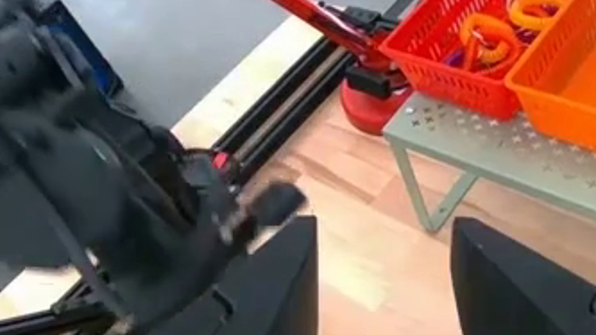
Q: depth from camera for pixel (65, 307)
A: The camera's distance to pixel (65, 307) comes out to 62.5 centimetres.
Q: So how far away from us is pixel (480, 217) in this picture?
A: Looking through the camera, pixel (480, 217) is about 56.6 centimetres away.
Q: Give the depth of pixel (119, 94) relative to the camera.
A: From where the picture was taken, pixel (119, 94) is about 266.6 centimetres away.
